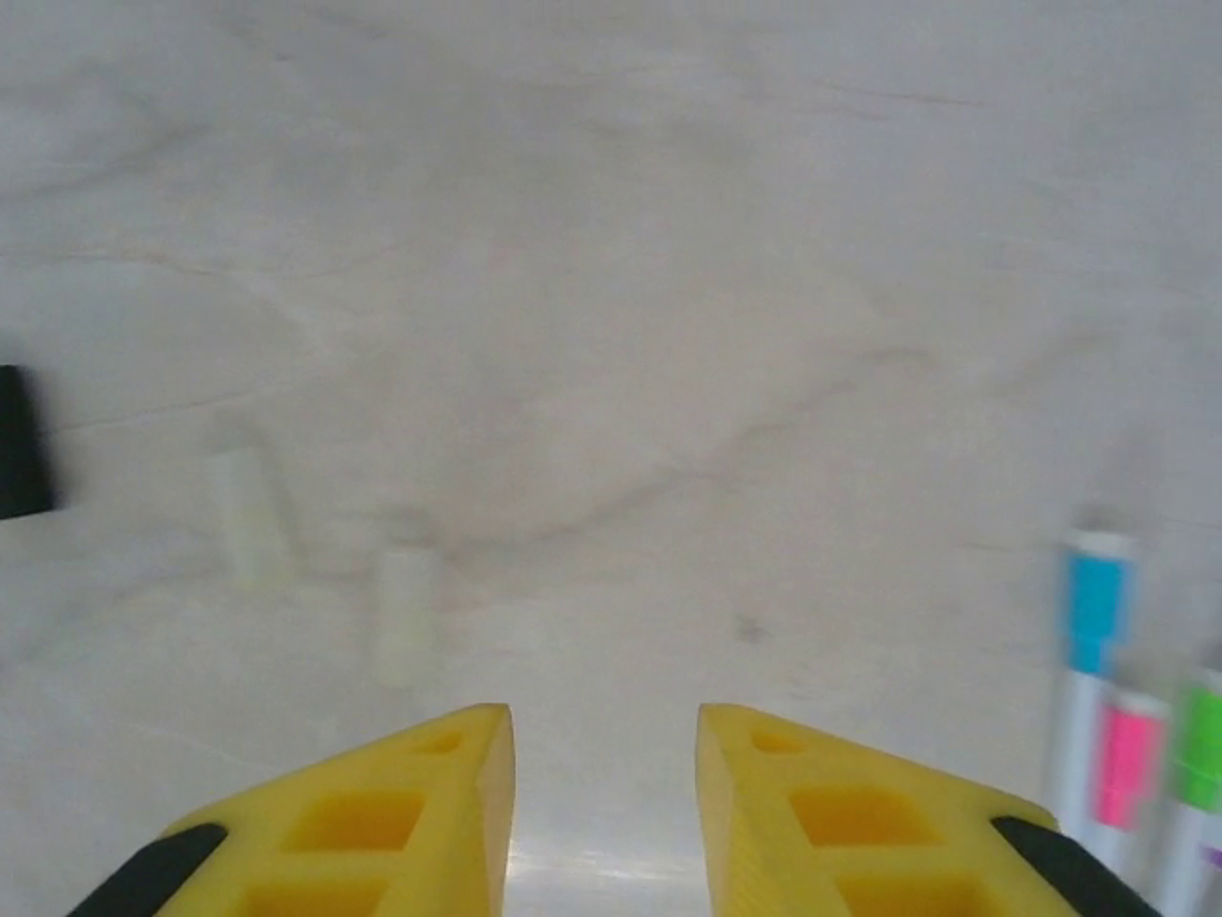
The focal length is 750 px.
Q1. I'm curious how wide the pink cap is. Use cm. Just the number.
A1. 1.6

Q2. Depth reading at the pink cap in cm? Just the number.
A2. 21.9

